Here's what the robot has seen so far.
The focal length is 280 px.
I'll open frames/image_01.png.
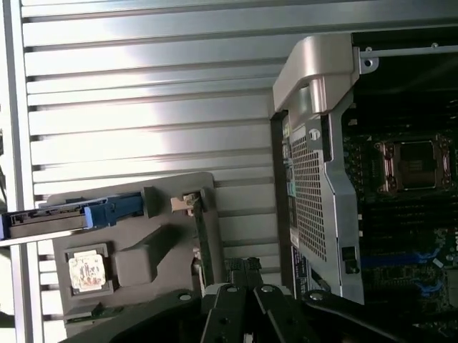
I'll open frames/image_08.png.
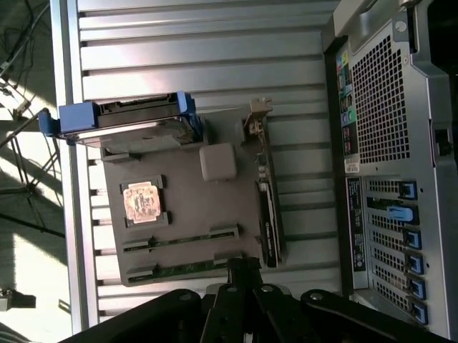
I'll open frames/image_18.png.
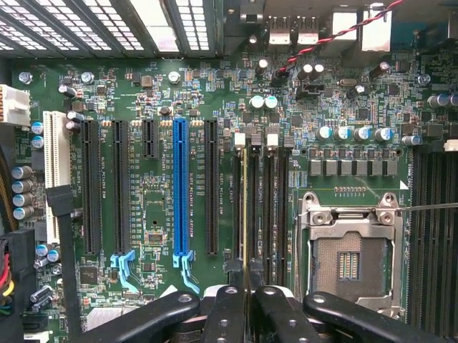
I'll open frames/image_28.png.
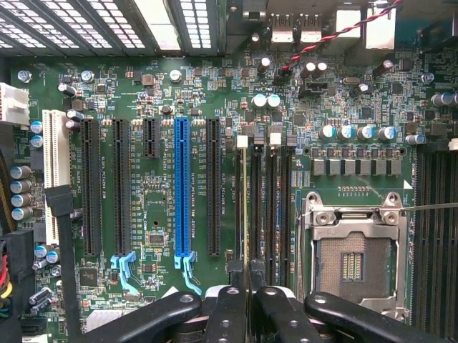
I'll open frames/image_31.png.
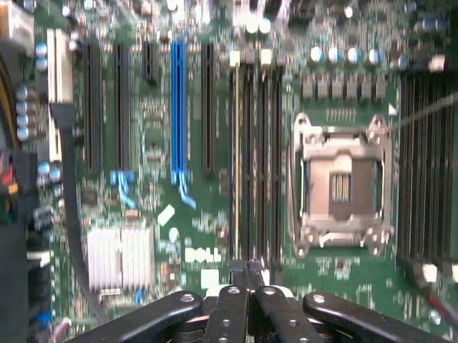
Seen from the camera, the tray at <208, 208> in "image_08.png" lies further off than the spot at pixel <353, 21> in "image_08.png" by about 7.3 centimetres.
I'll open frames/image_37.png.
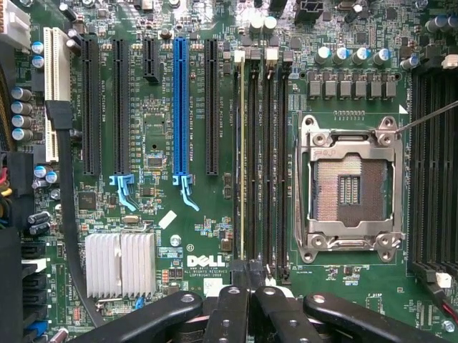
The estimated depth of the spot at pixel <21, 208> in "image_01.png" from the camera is 36.9 centimetres.
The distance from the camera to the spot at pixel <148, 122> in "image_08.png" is 21.8 centimetres.
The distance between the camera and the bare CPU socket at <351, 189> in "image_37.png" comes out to 19.7 centimetres.
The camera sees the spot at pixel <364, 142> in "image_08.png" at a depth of 30.3 centimetres.
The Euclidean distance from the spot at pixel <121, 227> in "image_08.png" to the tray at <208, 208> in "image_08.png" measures 11.4 centimetres.
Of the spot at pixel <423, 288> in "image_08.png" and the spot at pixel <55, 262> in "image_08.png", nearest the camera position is the spot at pixel <423, 288> in "image_08.png".
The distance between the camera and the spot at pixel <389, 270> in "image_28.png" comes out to 19.4 centimetres.
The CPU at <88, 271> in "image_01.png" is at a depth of 34.7 centimetres.
